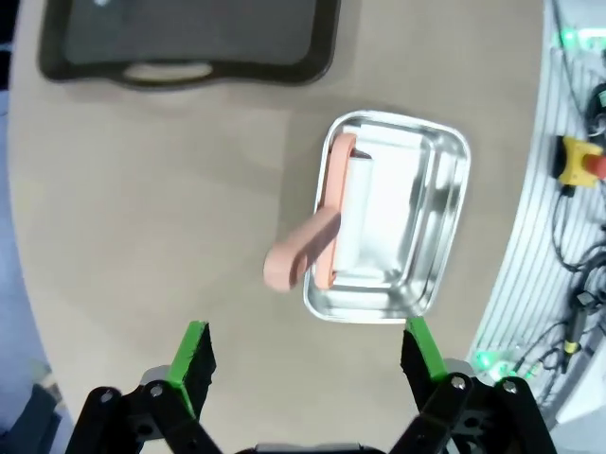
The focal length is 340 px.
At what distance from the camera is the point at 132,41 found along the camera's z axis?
0.859ft

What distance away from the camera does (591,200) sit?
1.690 feet

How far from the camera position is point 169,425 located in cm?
8.3

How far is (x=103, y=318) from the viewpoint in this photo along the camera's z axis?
0.36m

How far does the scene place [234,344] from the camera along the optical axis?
0.38 m

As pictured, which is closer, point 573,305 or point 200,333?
point 200,333

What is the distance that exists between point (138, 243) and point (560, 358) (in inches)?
36.03

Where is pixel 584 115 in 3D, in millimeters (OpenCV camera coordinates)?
(520, -215, 453)

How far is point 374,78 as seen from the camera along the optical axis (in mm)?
295

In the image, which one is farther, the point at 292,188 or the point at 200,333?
the point at 292,188

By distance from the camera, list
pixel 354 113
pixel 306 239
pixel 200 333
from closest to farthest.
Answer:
pixel 200 333 < pixel 306 239 < pixel 354 113

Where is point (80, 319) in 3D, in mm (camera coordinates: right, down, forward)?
(-281, 110, 363)

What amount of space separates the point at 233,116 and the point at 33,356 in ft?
6.67

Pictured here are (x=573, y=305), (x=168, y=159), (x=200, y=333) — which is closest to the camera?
(x=200, y=333)

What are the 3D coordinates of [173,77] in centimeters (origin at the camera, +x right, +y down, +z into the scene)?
(-12.0, -14.5, 28.3)

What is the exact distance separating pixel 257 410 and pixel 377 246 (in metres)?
0.28

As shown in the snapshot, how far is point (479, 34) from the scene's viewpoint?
280mm

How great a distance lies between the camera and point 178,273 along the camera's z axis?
0.35 m

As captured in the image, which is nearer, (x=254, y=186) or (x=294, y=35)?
(x=294, y=35)

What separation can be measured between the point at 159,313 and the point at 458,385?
0.35 m

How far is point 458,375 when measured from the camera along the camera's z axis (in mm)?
95

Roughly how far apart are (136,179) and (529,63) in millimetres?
440

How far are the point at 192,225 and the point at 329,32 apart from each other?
0.22m
